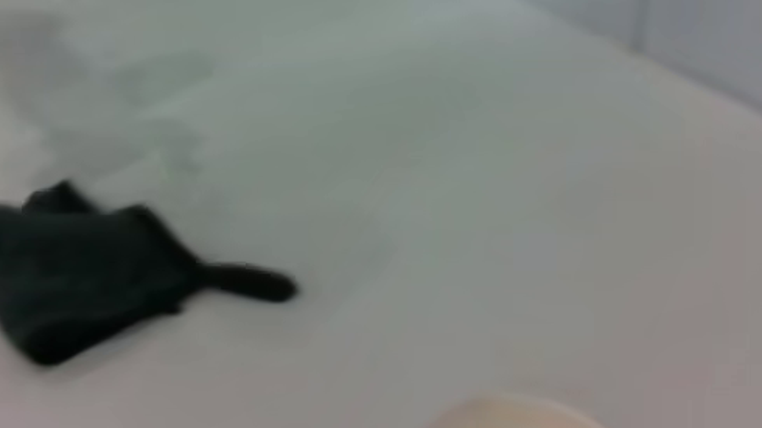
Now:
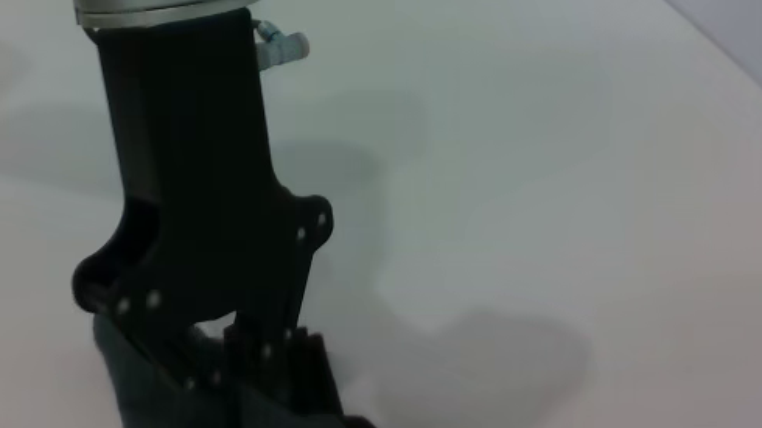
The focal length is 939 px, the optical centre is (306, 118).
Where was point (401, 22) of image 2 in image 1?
[289, 49]
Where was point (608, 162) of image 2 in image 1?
[485, 117]
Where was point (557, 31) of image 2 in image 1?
[422, 28]
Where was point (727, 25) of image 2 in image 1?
out of view
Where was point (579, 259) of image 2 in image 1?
[475, 193]
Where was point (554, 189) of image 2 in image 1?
[444, 146]
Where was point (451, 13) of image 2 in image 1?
[330, 33]
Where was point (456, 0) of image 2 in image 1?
[332, 23]
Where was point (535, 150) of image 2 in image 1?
[423, 121]
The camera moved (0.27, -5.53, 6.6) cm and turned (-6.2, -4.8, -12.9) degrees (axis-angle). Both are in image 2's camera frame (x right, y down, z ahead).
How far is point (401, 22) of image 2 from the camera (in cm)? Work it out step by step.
Match in image 1: (289, 49)
Lens distortion: small
Corrected for the turn = (289, 49) rotated by (6.2, 4.8, 12.9) degrees = (395, -47)
Parallax in y = -47 − 22 = -69 px
Pixels from centre = -47 − 118 = -165 px
Depth = (focal length × move down − pixels from centre × move ahead) / parallax = (939 × (-5.53) − (-165) × 6.6) / (-69) = (-5192.67 − (-1089)) / (-69) = -4103.67 / (-69) = 59.5 cm
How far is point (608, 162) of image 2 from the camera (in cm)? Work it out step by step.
Match in image 1: (485, 117)
Lens distortion: small
Corrected for the turn = (485, 117) rotated by (6.2, 4.8, 12.9) degrees = (575, 65)
Parallax in y = 65 − 162 = -97 px
Pixels from centre = 65 − 118 = -53 px
Depth = (focal length × move down − pixels from centre × move ahead) / parallax = (939 × (-5.53) − (-53) × 6.6) / (-97) = (-5192.67 − (-349.8)) / (-97) = -4842.87 / (-97) = 49.9 cm
